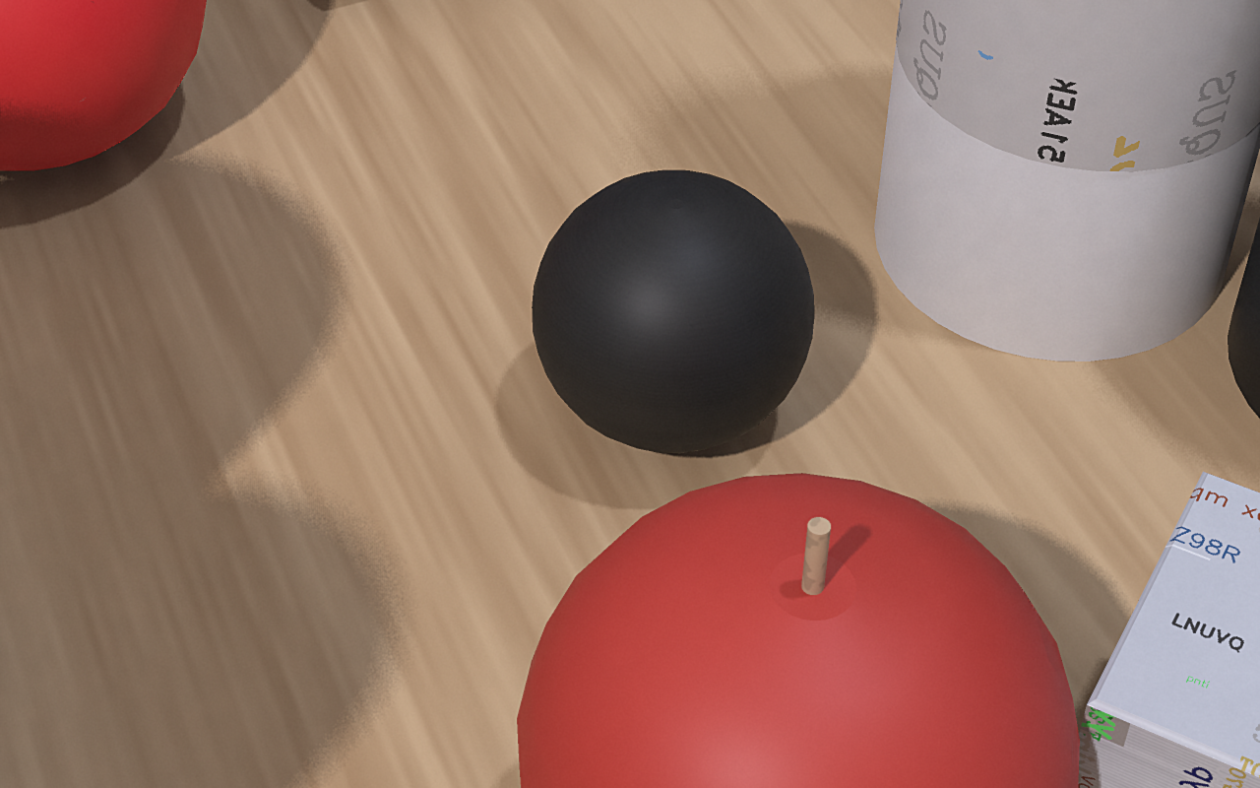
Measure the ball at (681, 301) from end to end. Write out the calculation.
Real size ≈ 4.2 cm
Opposite edges: (573, 410), (772, 211)
Apparent size = √((772 - 573)² + (410 - 211)²) = 281 px
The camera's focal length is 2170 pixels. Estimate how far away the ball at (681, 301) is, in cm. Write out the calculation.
Distance = focal length × real size / apparent size = 2170 × 4.2 / 281 = 32.4 cm
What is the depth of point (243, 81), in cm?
40.3
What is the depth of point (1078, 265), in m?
0.34
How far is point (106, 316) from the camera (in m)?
0.36
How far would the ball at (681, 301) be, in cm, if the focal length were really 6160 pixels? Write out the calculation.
Distance = focal length × real size / apparent size = 6160 × 4.2 / 281 = 92.1 cm
